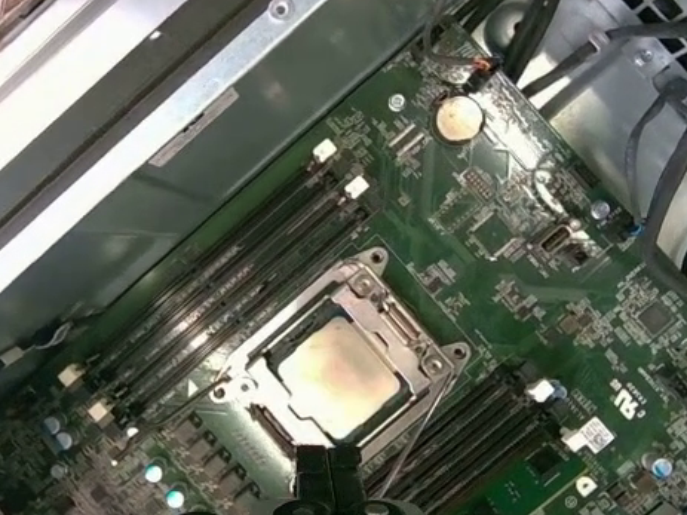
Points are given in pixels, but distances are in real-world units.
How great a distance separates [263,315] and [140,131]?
0.158m

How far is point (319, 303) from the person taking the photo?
0.854ft

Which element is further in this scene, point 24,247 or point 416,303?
point 416,303

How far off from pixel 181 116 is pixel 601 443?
23.9 cm

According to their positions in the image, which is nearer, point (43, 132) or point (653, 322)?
point (43, 132)

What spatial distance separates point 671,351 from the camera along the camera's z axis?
0.885 feet

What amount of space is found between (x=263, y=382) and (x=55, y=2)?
0.709 ft

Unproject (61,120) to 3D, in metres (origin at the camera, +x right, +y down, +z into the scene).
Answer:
(-0.057, -0.027, 0.113)

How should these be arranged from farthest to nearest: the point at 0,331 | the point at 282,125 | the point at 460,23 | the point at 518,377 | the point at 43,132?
the point at 460,23
the point at 518,377
the point at 282,125
the point at 0,331
the point at 43,132

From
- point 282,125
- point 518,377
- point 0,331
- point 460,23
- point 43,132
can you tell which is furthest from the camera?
point 460,23

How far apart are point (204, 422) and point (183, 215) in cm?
9.9

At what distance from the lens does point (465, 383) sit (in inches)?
10.55

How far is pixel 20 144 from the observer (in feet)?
0.935

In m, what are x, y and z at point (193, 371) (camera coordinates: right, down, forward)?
(-0.068, 0.052, 0.264)

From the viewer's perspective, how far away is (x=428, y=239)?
26.6 centimetres

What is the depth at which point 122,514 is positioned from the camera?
0.869ft

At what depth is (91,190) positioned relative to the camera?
11.5 centimetres

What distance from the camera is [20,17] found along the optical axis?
279mm

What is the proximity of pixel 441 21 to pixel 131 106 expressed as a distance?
0.597 feet

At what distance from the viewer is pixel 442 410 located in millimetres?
267

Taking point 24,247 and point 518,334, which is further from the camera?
point 518,334

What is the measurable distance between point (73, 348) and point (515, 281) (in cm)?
20.2

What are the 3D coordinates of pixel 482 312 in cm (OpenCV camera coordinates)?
(6.1, 2.4, 26.7)
